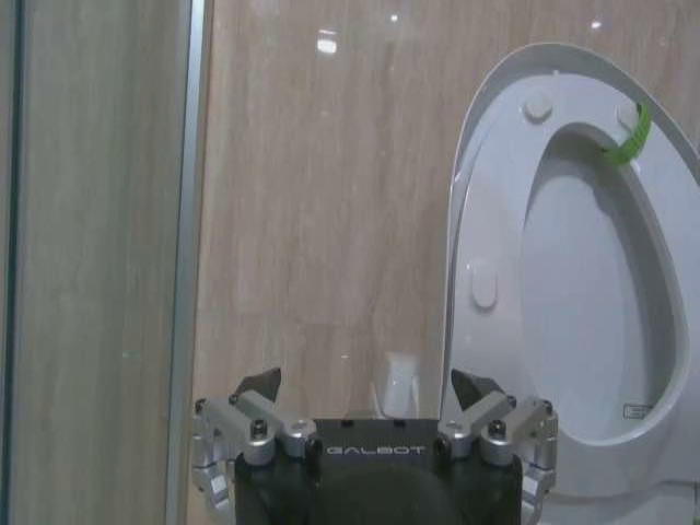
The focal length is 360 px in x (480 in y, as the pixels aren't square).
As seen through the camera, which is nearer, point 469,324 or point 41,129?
point 469,324

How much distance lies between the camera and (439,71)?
0.744 metres

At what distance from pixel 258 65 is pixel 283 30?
0.074 meters

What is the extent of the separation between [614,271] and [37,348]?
0.973 metres

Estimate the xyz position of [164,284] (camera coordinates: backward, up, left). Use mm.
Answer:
(-673, -14, 352)

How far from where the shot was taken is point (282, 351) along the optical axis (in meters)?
0.734

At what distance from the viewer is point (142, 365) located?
26.68 inches

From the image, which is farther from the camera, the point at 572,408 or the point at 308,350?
the point at 308,350

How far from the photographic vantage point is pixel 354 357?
2.463 feet

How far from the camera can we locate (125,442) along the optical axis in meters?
0.662

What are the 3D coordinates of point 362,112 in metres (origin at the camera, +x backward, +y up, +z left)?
(-0.739, 0.254, -0.024)

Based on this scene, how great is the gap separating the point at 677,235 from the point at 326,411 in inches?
24.02

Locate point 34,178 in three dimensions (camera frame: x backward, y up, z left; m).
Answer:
(-0.666, 0.137, 0.593)

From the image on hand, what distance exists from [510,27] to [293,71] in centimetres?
46.5

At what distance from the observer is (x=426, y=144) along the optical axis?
75.4 centimetres

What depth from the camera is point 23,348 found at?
2.149 feet

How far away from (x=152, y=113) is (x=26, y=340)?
38.9cm

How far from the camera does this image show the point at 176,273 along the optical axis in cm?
66.8

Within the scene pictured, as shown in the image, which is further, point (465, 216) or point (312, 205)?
point (312, 205)

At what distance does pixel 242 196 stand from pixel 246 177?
0.030m

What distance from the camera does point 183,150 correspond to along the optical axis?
0.666 metres
